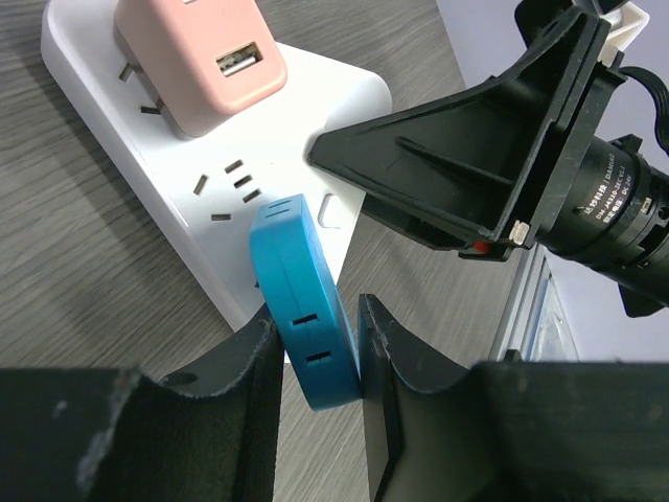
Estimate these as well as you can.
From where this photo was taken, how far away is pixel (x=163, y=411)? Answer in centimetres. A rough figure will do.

4 cm

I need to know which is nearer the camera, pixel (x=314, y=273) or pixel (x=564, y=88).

Pixel (x=314, y=273)

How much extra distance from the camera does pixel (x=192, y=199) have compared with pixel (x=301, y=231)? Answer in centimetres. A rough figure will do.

3 cm

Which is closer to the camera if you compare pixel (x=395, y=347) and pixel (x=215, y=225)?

Pixel (x=395, y=347)

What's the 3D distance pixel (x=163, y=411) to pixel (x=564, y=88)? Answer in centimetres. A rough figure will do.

18 cm

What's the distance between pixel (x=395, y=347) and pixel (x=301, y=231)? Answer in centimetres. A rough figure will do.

4 cm

